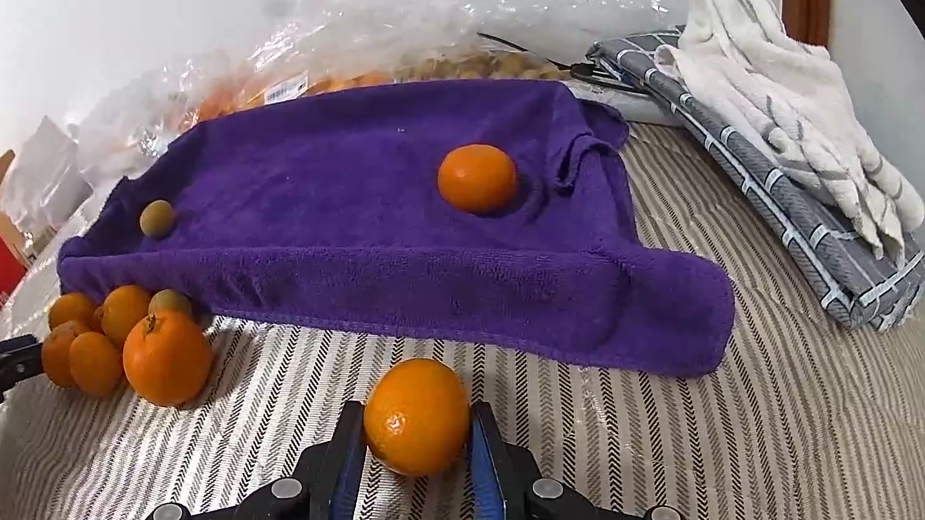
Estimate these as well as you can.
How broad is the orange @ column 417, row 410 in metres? 0.029 meters
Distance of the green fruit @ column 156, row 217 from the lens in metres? 0.229 meters
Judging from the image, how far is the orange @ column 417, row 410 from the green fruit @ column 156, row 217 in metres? 0.240 meters
